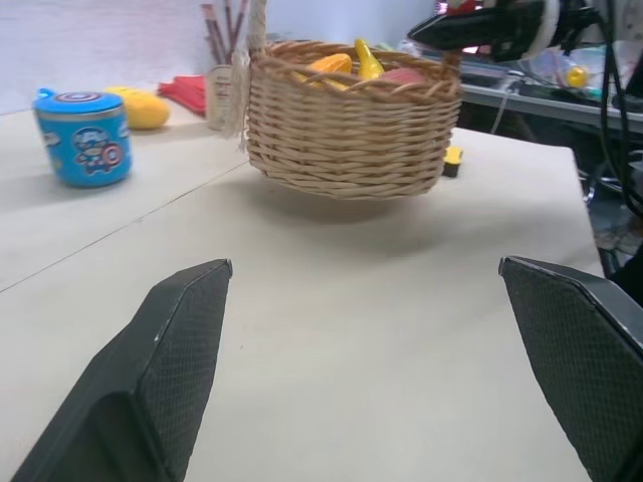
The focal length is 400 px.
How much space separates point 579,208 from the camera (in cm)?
48.6

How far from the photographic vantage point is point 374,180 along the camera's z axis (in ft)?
1.07

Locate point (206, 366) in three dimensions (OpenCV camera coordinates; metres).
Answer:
(-0.024, 0.026, 0.082)

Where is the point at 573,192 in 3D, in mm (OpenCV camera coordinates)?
(341, -68, 531)

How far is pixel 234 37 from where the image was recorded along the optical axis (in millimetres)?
613

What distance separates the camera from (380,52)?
428 millimetres

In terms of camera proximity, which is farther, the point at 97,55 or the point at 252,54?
the point at 97,55

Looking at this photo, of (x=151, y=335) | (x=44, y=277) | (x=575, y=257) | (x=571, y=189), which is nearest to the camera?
(x=151, y=335)

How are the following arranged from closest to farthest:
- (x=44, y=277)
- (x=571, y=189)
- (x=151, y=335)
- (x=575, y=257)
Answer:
(x=151, y=335)
(x=44, y=277)
(x=575, y=257)
(x=571, y=189)

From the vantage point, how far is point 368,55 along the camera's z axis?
1.318 ft

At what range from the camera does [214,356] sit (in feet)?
0.29

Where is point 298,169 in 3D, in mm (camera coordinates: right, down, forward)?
(-19, -61, 330)

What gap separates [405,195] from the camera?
0.35 metres

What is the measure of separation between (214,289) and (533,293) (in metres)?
0.07

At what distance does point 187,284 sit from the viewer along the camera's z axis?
0.248ft

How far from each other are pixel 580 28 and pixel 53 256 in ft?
1.50

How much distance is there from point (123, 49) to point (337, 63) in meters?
0.53

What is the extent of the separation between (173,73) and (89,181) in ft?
1.66

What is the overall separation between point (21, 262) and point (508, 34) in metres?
0.42

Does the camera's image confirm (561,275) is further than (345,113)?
No

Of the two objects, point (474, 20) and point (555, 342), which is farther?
point (474, 20)

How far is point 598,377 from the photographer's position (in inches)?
2.61

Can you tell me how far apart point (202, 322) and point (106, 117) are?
0.38m
